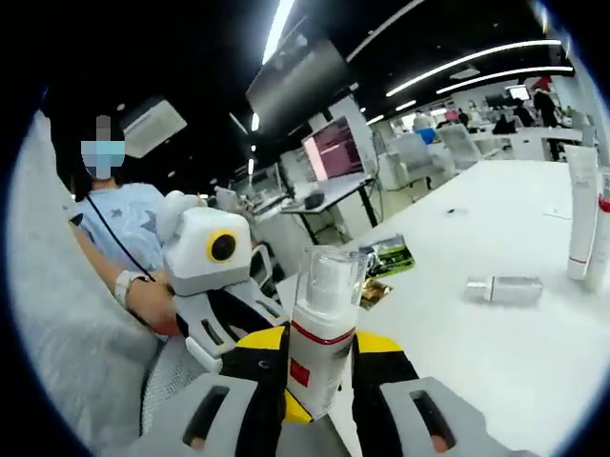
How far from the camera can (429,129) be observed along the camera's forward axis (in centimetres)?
219.4

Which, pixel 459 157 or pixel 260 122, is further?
pixel 459 157

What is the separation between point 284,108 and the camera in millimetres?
707

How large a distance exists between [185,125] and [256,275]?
244.2cm

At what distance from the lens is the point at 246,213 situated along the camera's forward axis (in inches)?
86.85

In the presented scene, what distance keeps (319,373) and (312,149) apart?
0.893m

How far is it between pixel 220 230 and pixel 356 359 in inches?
4.77

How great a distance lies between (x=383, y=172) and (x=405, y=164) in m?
1.007

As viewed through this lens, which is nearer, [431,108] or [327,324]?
[327,324]

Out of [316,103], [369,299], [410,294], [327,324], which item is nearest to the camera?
[327,324]

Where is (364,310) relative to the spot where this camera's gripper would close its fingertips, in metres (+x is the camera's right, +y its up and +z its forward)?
(0.065, -0.062, 0.181)

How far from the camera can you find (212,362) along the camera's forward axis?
95mm

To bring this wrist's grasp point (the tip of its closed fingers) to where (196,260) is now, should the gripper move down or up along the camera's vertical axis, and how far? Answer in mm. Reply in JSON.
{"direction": "up", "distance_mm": 40}

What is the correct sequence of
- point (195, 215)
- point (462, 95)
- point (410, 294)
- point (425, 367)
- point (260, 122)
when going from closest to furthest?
point (195, 215)
point (425, 367)
point (410, 294)
point (260, 122)
point (462, 95)

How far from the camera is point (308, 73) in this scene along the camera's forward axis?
51.7cm

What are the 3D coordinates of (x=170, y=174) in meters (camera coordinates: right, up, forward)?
(-3.274, 1.428, 3.434)

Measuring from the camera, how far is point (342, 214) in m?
2.020

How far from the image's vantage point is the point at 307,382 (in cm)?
9.4

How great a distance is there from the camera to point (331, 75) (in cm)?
47.2

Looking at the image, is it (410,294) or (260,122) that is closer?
(410,294)

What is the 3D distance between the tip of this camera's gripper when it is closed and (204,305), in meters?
0.098

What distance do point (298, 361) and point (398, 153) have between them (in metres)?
2.831

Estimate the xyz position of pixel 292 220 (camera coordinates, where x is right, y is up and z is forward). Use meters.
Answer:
(-0.232, 0.169, 1.833)

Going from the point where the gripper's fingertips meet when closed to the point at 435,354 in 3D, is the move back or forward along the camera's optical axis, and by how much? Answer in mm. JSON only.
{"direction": "forward", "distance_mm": 51}

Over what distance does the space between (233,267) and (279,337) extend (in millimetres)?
86

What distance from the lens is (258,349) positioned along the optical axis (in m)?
0.075

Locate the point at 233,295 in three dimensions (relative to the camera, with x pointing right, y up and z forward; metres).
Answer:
(-0.070, -0.048, 0.155)
